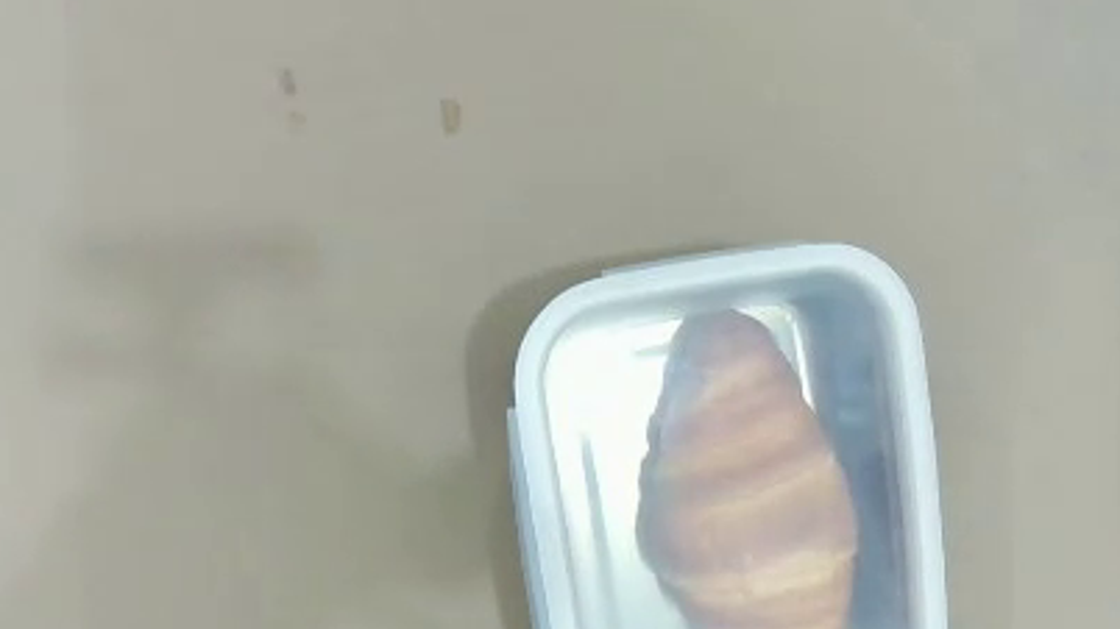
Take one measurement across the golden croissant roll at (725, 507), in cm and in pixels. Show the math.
Physical size ≈ 7.7 cm
Edge pixels: (639, 507), (851, 507)
Size in pixels = 851 − 639 = 212 px
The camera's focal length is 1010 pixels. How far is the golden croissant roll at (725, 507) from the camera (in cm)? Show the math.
Distance = focal length × physical size ÷ size in pixels = 1010 × 7.7 ÷ 212 = 36.7 cm
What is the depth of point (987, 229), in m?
0.360
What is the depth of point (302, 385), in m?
0.350
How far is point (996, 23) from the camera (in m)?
0.348
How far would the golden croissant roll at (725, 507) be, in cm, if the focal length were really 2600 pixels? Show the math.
Distance = focal length × physical size ÷ size in pixels = 2600 × 7.7 ÷ 212 = 94.4 cm
